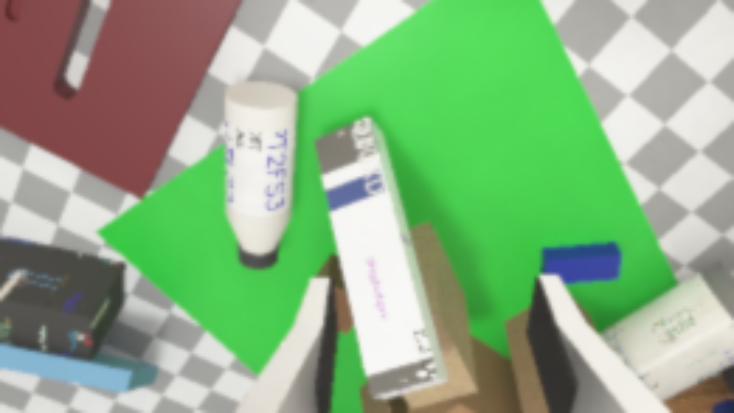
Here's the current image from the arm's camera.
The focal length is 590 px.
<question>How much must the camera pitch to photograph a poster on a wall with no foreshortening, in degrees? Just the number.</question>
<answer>59</answer>
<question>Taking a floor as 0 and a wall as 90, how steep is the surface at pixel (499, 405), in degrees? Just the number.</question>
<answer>89</answer>
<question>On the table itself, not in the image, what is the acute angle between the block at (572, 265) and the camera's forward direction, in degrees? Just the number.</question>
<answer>78</answer>
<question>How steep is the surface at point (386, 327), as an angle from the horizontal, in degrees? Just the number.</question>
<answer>53</answer>
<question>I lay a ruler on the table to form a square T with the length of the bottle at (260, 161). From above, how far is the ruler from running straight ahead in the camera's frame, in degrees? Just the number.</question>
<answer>83</answer>
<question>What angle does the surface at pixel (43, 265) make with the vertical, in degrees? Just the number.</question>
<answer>0</answer>
